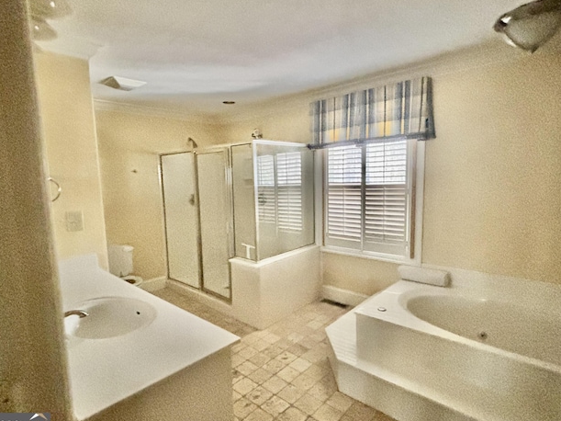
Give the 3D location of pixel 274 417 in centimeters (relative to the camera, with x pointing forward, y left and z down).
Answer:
(190, 4, 131)

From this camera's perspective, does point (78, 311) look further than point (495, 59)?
No

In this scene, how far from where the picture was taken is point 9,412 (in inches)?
14.0

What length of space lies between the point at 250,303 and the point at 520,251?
7.71 feet

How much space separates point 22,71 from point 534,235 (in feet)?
9.61

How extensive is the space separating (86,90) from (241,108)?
2103mm

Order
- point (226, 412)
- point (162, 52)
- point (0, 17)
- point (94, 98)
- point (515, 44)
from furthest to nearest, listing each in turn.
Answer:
1. point (94, 98)
2. point (162, 52)
3. point (515, 44)
4. point (226, 412)
5. point (0, 17)

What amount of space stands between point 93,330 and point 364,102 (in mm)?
2818

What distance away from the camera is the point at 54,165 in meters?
1.96

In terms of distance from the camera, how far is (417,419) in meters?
1.80

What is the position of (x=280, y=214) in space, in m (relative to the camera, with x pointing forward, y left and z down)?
(3.46, 0.00, 0.05)

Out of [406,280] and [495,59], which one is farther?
[406,280]

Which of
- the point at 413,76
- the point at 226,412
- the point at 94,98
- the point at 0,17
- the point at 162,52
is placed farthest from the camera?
the point at 94,98

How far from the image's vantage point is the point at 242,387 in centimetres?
217

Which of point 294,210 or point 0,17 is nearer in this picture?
point 0,17

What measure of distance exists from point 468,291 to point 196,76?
2.97m

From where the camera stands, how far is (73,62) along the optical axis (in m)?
2.00

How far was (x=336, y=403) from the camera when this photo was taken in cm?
201

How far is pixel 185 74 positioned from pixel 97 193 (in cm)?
125

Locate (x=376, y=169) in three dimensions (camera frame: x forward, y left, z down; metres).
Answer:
(3.00, -0.95, -0.40)

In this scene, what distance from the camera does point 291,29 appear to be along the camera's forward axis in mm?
1875

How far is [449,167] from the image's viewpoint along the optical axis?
260 cm

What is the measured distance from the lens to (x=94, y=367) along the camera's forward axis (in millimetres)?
1092
